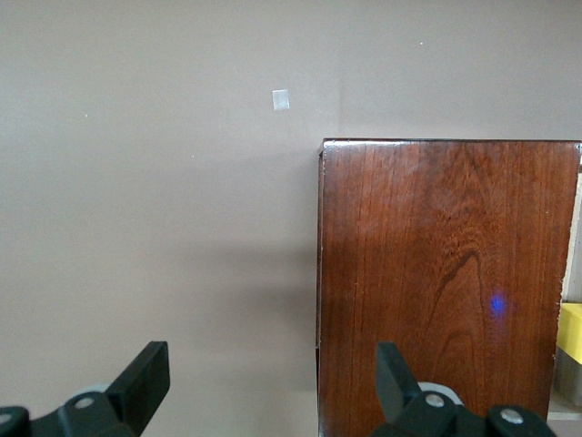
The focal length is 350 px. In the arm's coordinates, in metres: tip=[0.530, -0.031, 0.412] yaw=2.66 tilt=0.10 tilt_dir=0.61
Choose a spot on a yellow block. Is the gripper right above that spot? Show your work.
Yellow block: at (565, 328)
Going straight down, the gripper lands at: (299, 214)
Offset right in the picture ≈ 0.293 m
Offset up in the picture ≈ -0.095 m
Picture right, in the arm's axes = (cos(yaw), sin(yaw)) = (cos(2.66), sin(2.66)) = (-0.886, 0.463)
Picture up, in the arm's axes = (-sin(yaw), cos(yaw)) = (-0.463, -0.886)
Move = offset right · picture right + offset up · picture up = 0.293 · (-0.886, 0.463) + (-0.095) · (-0.463, -0.886) = (-0.216, 0.220) m
New position = tip + move = (0.530, -0.031) + (-0.216, 0.220) = (0.314, 0.189) m
Length of the move = √((-0.216)² + 0.220²) = 0.308 m
Lined up (within 0.02 m)? 0.308 ≥ 0.02, so no
